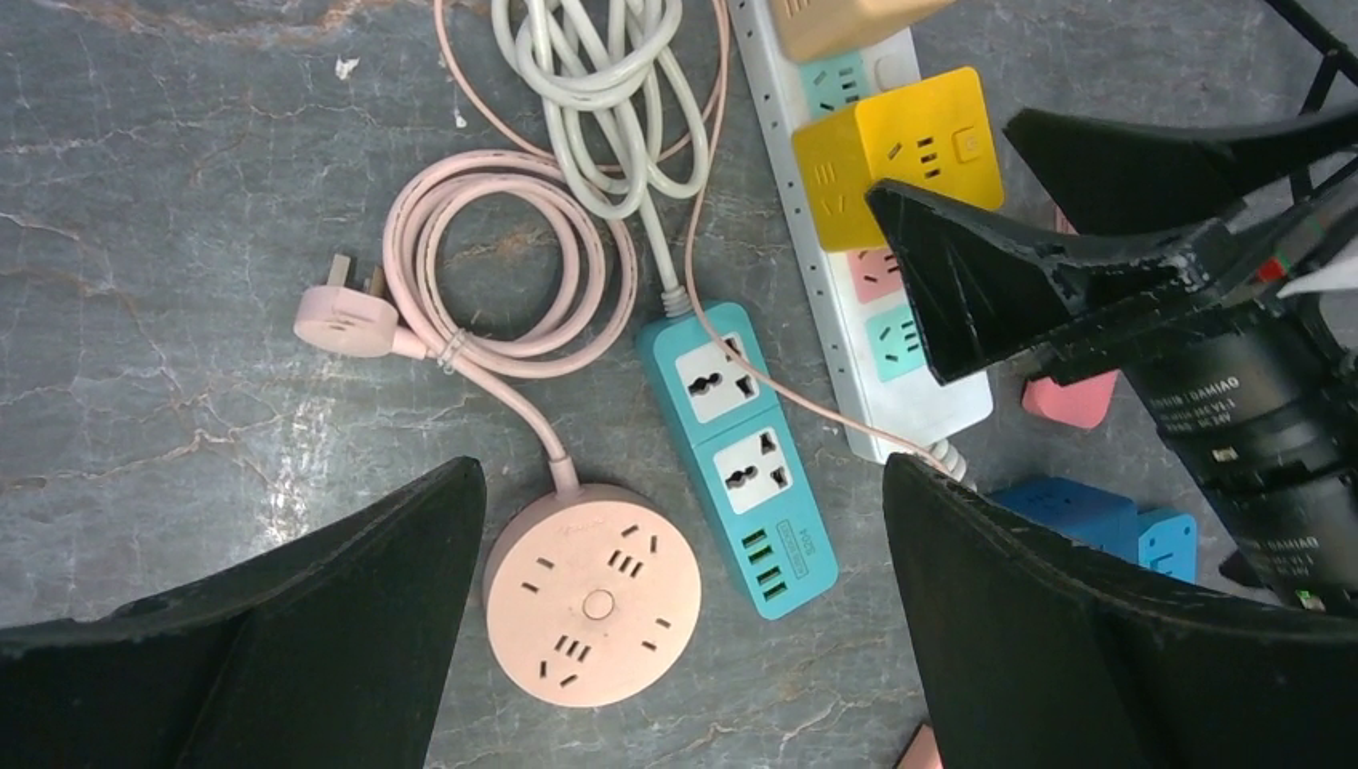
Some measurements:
Which is safer from a crop that removes the bottom part of the photo, the yellow plug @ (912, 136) or the teal power strip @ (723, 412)?
the yellow plug
Scanning the photo from top to bottom, do you reach the yellow plug before the teal power strip?
yes
